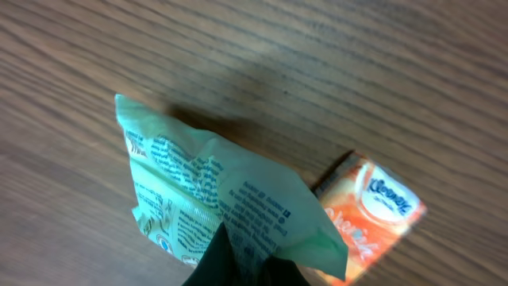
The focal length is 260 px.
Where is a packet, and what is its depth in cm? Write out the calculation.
Position in the image: (373, 207)
Edge pixels: (318, 188), (385, 252)
Size in the image = √((385 - 318)² + (252 - 188)²) = 93 px
Real size ≈ 5.6 cm
Distance from the camera = focal length · real size / size in the image = 260 · 5.6 / 93 = 15.7 cm
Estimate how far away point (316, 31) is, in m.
0.15
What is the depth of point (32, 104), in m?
0.16
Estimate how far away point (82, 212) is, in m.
0.18
